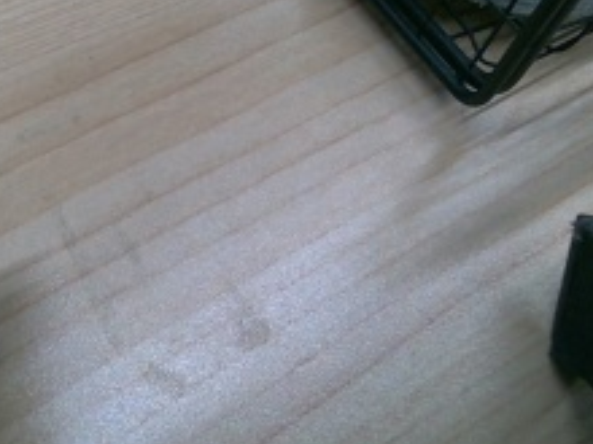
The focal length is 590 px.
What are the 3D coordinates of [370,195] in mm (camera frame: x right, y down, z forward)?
(13, -5, 110)

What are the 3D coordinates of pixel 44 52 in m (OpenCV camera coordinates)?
(-0.052, -0.035, 0.115)

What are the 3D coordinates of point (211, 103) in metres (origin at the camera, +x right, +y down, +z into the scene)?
(-0.017, -0.024, 0.114)

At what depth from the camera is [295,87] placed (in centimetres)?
11.9

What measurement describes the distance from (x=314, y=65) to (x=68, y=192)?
56mm

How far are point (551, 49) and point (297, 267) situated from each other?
7.2 centimetres

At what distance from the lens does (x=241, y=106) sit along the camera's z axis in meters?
0.115

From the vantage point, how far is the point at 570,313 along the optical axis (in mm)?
89

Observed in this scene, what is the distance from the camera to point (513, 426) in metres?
0.096

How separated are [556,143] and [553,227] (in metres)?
0.019

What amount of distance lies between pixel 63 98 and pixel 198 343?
56mm

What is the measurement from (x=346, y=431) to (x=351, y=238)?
3.2 cm

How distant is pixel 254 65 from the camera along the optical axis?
0.393 ft

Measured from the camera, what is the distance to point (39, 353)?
0.089m

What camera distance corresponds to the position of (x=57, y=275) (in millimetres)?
95

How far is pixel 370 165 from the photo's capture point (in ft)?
0.371

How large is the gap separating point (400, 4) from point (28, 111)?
0.260 feet

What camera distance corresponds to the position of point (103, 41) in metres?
0.118
